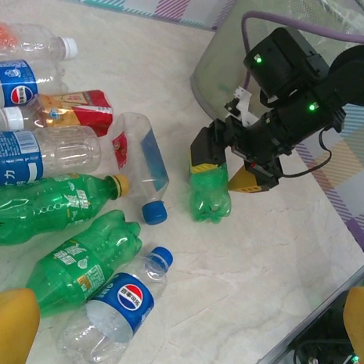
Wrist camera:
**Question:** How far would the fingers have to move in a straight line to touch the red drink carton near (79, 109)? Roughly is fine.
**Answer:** approx. 36 centimetres

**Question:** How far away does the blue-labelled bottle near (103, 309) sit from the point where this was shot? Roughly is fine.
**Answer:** approx. 29 centimetres

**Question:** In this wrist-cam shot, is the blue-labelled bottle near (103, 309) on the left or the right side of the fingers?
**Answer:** left

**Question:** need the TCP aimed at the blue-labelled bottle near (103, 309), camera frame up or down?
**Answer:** down

